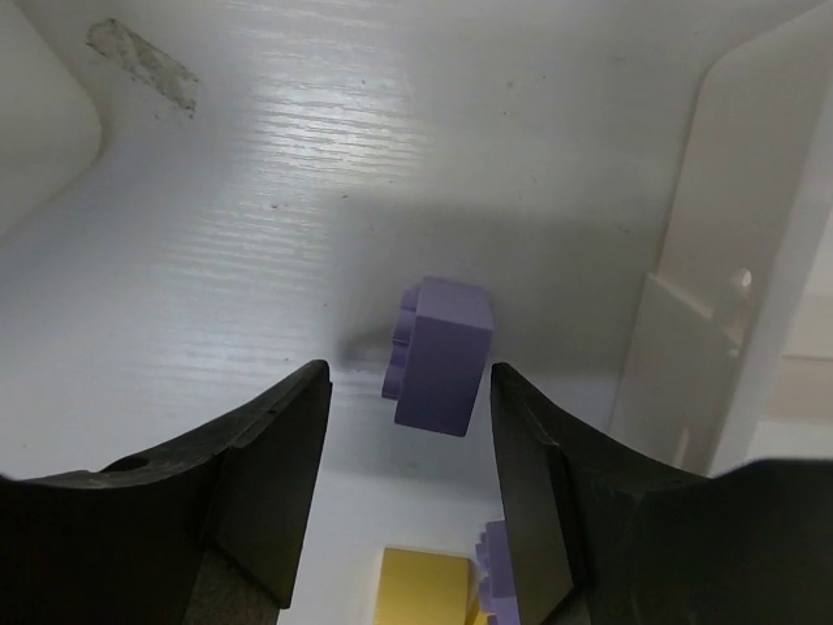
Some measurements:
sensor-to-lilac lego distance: 12 cm
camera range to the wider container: 13 cm
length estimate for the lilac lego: 4 cm
